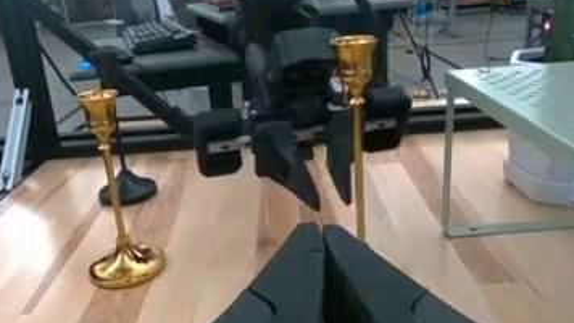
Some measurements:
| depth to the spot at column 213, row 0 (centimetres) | 140.4 |
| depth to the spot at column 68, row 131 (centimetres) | 78.1 |
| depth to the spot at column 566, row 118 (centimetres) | 29.8 |
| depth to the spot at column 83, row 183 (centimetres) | 66.0 |
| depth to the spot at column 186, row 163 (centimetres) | 70.6 |
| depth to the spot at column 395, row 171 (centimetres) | 63.0 |
